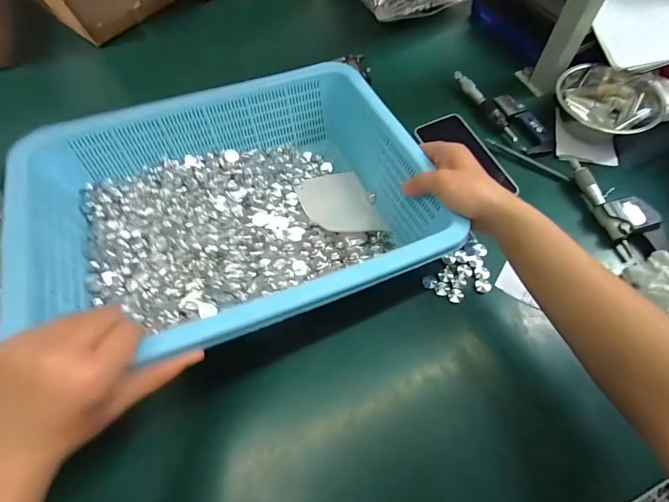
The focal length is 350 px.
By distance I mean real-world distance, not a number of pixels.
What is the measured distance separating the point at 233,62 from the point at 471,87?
1.618 feet

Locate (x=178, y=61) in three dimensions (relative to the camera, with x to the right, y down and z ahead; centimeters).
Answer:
(-31.2, -38.3, 71.6)

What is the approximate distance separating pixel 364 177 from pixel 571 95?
31.5cm

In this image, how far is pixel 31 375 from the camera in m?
0.20

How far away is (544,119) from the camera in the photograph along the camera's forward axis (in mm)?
509

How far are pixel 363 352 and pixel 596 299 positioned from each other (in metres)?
0.26

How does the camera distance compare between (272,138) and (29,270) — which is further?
(272,138)

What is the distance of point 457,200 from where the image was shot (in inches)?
12.13

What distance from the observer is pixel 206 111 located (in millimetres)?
415

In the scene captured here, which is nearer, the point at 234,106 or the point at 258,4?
the point at 234,106

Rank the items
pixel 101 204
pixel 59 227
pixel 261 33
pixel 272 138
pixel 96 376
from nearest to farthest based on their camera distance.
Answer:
pixel 96 376 → pixel 59 227 → pixel 101 204 → pixel 272 138 → pixel 261 33

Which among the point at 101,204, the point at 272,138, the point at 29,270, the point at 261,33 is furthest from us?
the point at 261,33

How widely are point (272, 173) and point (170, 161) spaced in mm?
120

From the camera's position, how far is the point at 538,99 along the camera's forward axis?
0.51 m

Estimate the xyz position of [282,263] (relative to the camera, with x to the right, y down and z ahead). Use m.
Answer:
(-0.052, 0.012, 0.359)

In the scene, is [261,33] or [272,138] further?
[261,33]

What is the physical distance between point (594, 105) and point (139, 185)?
0.57 metres

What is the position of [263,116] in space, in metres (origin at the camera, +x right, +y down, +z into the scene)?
(-0.087, -0.169, 0.440)

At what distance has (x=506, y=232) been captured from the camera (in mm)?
295

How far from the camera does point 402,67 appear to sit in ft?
2.19

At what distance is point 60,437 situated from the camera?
20.8cm

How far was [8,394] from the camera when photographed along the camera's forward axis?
197mm

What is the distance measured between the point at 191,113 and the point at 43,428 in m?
0.33
